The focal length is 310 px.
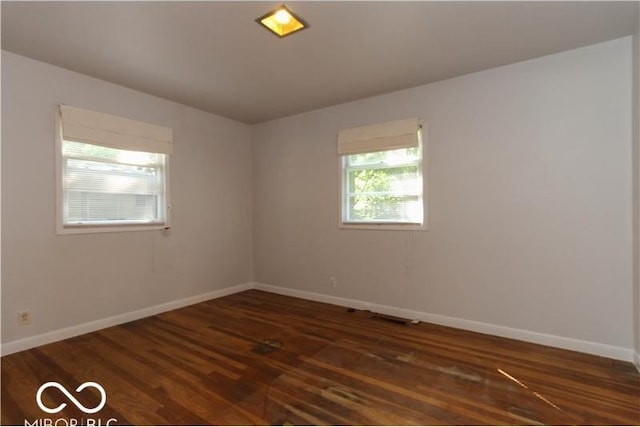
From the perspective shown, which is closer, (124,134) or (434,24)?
(434,24)

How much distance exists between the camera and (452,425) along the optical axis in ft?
5.69

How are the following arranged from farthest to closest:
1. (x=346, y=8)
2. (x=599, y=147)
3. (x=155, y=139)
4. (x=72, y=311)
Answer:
(x=155, y=139) → (x=72, y=311) → (x=599, y=147) → (x=346, y=8)

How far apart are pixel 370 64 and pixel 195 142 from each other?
251 cm

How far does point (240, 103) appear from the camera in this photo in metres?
3.95

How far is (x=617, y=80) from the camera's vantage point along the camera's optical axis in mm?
2525

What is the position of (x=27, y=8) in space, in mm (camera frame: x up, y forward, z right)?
(1381, 2096, -1971)

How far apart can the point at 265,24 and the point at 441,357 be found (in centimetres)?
294

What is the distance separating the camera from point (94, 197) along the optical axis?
128 inches

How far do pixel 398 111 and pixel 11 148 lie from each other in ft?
12.2

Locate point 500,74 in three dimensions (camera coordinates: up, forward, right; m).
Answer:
(1.34, 2.99, 1.74)

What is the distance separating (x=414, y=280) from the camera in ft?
11.4

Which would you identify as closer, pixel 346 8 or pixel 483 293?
pixel 346 8

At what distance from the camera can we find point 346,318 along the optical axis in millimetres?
3533

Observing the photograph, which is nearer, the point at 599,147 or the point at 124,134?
the point at 599,147

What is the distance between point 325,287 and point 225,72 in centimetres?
280

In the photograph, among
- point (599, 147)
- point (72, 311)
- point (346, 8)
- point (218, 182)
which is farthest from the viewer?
point (218, 182)

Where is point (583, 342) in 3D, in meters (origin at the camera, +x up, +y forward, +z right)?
(-1.10, 2.64, 2.24)

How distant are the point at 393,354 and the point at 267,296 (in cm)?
230

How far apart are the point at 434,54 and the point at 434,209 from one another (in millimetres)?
1513

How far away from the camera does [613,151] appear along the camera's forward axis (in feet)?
8.32

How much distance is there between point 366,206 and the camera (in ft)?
12.8

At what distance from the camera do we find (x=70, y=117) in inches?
117
